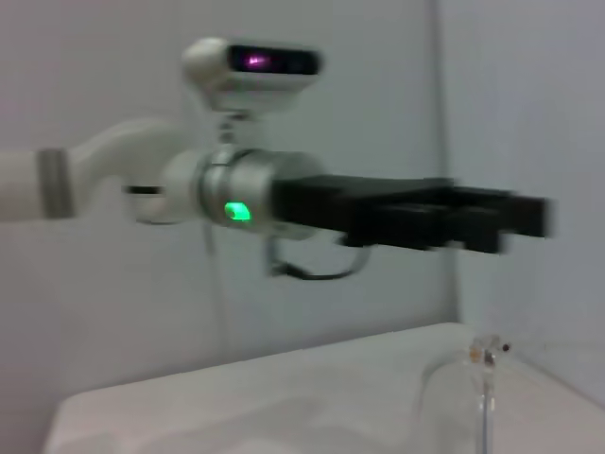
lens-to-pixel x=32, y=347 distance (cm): 72.5
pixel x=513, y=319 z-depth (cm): 79.0
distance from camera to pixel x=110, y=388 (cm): 76.0
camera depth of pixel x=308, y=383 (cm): 74.1
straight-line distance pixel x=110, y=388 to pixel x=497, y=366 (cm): 51.1
